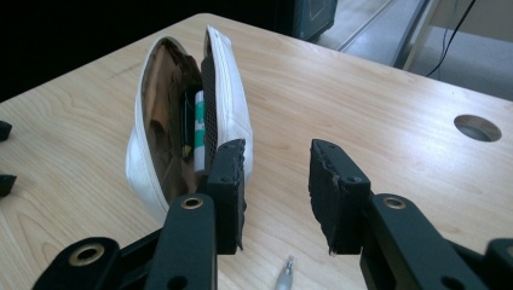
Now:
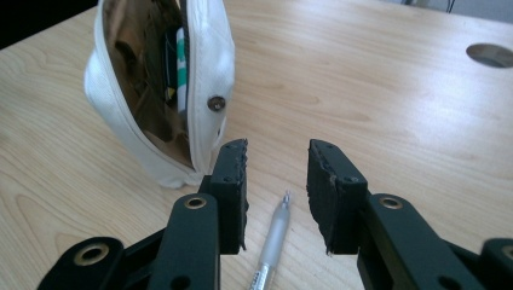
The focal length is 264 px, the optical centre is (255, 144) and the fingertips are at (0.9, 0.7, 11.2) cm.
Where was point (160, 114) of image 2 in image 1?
[180, 177]
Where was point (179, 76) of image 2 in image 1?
[196, 137]
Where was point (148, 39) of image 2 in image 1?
[171, 103]
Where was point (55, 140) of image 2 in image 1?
[78, 188]
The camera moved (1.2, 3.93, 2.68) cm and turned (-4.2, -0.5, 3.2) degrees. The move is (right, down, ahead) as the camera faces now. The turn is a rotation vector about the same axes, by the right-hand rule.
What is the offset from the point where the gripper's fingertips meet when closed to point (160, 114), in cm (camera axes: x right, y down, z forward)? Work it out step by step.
Same point in image 1: (180, 177)
Lens distortion: small
Corrected for the turn = (180, 177) rotated by (4.2, 0.5, -3.2) degrees = (184, 161)
Shift in y = 161 - 114 = 47 px
Pixels from centre = 161 - 144 = 17 px
Depth = (focal length × move down - pixels from centre × move ahead) / shift = (264 × 3.93 - 17 × 2.68) / 47 = (1037.52 - 45.56) / 47 = 991.96 / 47 = 21.1 cm
Right of the camera = (x - centre x) × depth / focal length = (160 - 255) × 21.1 / 264 = -7.6 cm
Down from the camera = (y - centre y) × depth / focal length = (114 - 144) × 21.1 / 264 = -2.4 cm
From the fingertips = (right, down, depth) - fingertips = (-7.6, -2.4, 21.1) - (0.9, 0.7, 11.2) = (-8.5, -3.1, 9.9) cm
Would closing now pinch that exact spot? no
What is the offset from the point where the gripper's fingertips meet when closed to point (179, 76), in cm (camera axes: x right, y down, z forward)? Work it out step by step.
Same point in image 1: (196, 137)
Lens distortion: small
Corrected for the turn = (196, 137) rotated by (4.2, 0.5, -3.2) degrees = (197, 121)
Shift in y = 121 - 76 = 45 px
Pixels from centre = 121 - 144 = -23 px
Depth = (focal length × move down - pixels from centre × move ahead) / shift = (264 × 3.93 - (-23) × 2.68) / 45 = (1037.52 - (-61.64)) / 45 = 1099.16 / 45 = 24.4 cm
Right of the camera = (x - centre x) × depth / focal length = (179 - 255) × 24.4 / 264 = -7.0 cm
Down from the camera = (y - centre y) × depth / focal length = (76 - 144) × 24.4 / 264 = -6.3 cm
From the fingertips = (right, down, depth) - fingertips = (-7.0, -6.3, 24.4) - (0.9, 0.7, 11.2) = (-7.9, -7.0, 13.2) cm
Would closing now pinch that exact spot? no
